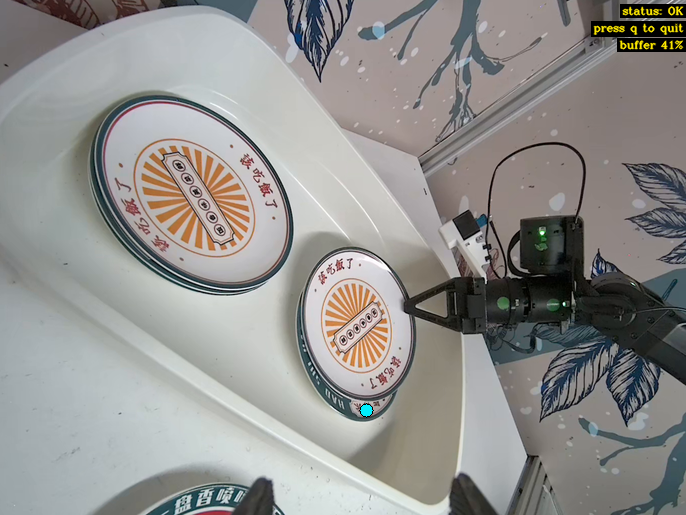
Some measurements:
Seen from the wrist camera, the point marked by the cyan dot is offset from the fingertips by one centimetre right.
